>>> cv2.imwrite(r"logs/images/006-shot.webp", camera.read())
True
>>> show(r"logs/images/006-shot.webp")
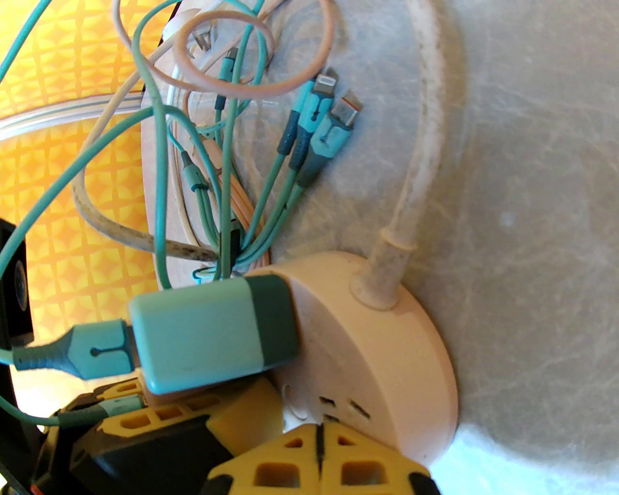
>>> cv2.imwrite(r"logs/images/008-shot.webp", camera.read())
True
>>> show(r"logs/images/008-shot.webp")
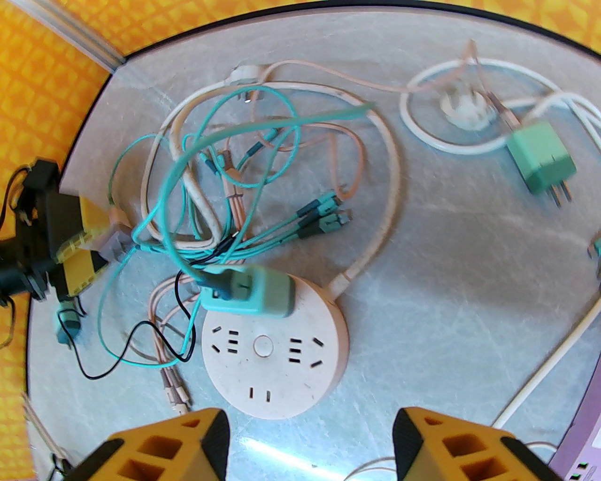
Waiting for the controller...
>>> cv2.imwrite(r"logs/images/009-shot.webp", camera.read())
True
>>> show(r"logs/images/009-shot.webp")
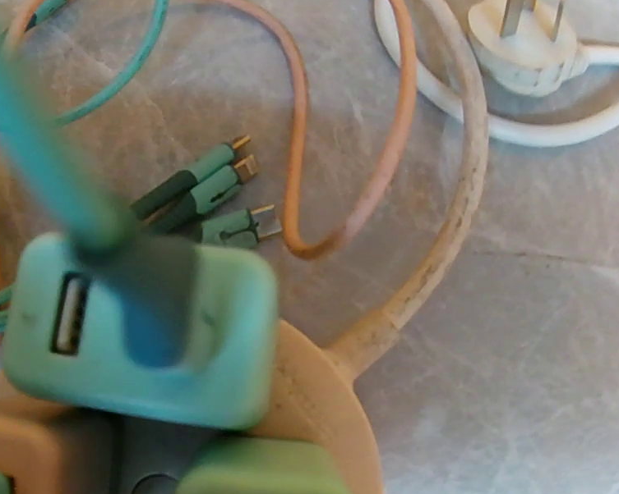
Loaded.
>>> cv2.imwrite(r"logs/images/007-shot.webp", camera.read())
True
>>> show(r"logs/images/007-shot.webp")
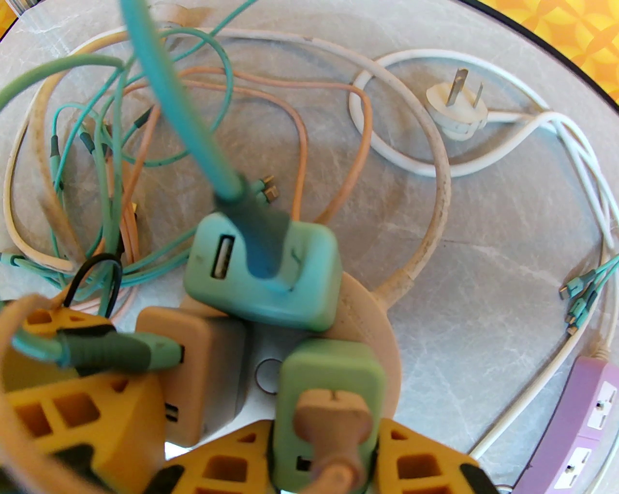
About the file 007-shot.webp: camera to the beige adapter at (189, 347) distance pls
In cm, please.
7.9cm

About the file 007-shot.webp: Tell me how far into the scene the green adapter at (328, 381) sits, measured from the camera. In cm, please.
7.0cm

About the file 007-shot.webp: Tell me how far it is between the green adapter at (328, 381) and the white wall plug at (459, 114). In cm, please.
15.1cm

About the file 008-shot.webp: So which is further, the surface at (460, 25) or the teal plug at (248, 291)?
the surface at (460, 25)

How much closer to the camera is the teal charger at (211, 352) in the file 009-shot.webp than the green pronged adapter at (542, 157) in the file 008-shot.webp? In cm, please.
8.1cm

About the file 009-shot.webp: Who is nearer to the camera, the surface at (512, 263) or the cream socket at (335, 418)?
the cream socket at (335, 418)

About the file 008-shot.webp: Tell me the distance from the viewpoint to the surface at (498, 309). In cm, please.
17.6cm

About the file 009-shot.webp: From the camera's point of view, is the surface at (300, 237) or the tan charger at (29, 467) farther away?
the surface at (300, 237)

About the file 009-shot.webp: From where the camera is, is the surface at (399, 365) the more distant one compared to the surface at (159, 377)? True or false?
true

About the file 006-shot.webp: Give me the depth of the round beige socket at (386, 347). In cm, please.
8.0cm

